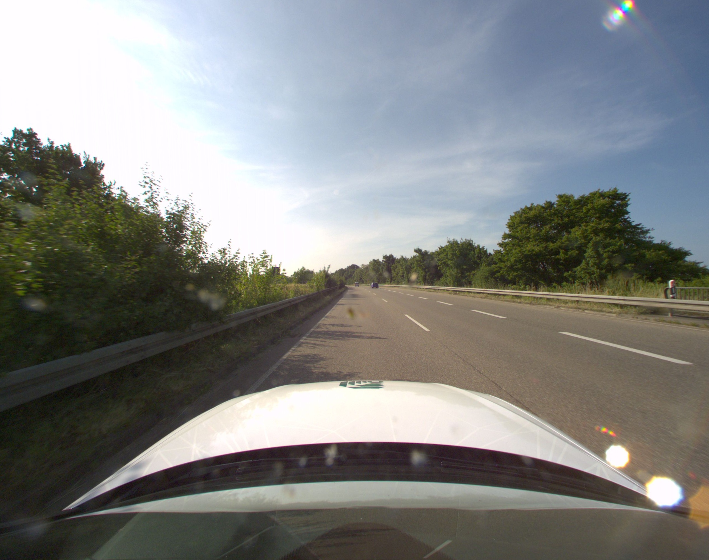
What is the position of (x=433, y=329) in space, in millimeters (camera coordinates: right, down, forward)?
(2515, 1561, 8556)

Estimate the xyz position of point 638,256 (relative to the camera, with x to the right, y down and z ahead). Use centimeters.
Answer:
(2157, -179, 2021)

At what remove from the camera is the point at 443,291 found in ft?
108

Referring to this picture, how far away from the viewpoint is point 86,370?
291cm

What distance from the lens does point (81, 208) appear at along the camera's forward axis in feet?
74.6

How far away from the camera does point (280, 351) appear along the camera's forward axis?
615cm

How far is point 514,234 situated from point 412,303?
15.0 m

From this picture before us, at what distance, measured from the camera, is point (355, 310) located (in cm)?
1503

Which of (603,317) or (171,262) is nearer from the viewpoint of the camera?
(171,262)

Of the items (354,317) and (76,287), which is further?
(354,317)

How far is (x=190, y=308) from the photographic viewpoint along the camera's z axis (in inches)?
179

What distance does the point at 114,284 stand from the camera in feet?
10.1

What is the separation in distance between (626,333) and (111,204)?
39.9 feet

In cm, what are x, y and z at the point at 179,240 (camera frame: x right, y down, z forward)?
(-297, -66, 462)

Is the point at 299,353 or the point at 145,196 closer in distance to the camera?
the point at 145,196

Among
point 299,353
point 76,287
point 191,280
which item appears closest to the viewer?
point 76,287

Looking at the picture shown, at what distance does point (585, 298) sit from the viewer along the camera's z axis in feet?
41.3

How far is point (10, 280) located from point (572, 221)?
31205mm

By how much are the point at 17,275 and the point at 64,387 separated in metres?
1.12

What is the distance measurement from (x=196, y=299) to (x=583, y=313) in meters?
14.8

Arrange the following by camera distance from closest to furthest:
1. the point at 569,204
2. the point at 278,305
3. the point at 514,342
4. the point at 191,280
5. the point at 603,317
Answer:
the point at 191,280, the point at 514,342, the point at 278,305, the point at 603,317, the point at 569,204

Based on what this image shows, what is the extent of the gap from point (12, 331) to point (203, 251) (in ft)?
11.4

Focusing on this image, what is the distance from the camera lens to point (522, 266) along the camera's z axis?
2270cm
